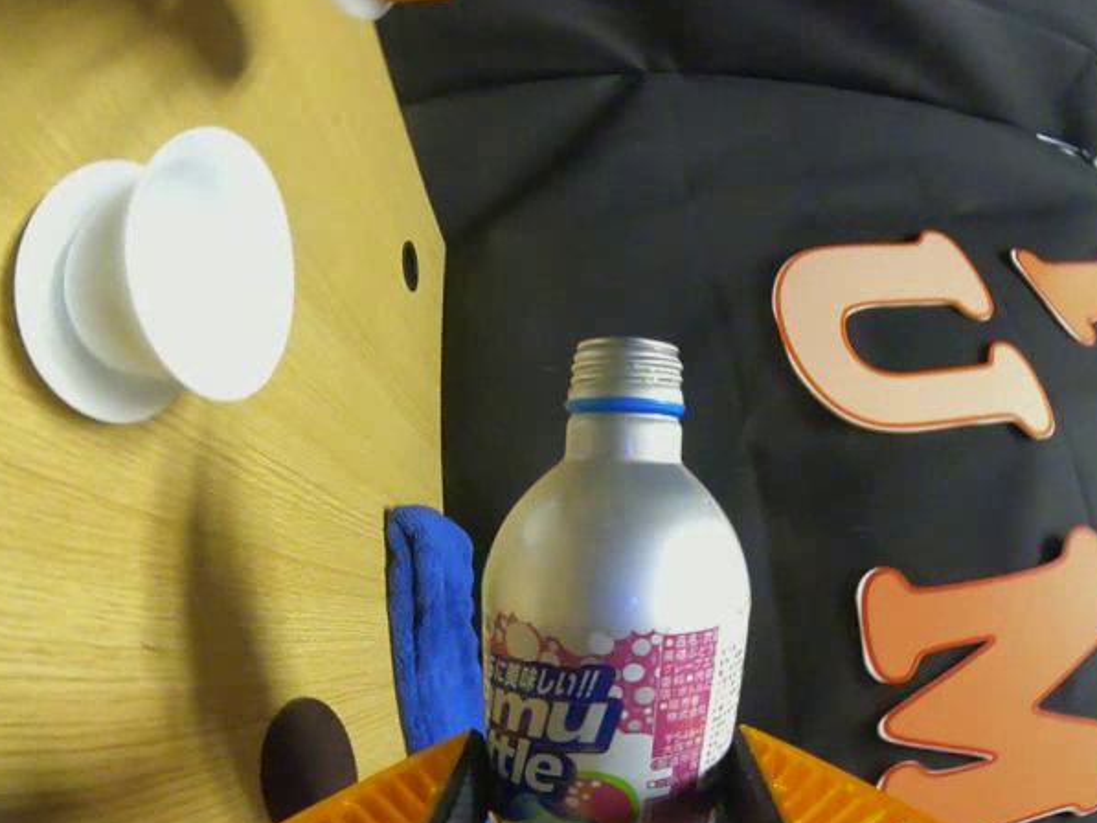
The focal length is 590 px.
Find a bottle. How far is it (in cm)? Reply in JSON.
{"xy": [616, 667], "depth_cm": 10.3}
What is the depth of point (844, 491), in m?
0.474
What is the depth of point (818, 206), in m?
0.555
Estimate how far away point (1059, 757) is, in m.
0.354
